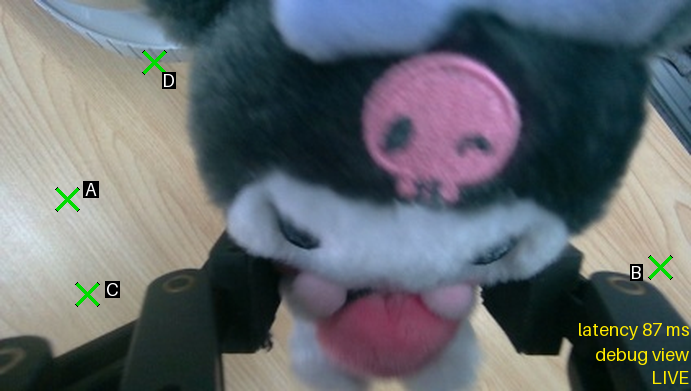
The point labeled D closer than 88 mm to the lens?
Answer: no
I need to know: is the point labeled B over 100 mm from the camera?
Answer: yes
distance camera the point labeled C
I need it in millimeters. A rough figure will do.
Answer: 185 mm
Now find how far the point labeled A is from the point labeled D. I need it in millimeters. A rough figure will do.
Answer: 86 mm
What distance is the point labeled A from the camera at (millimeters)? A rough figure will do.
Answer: 184 mm
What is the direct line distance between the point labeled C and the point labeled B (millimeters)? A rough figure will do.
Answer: 344 mm
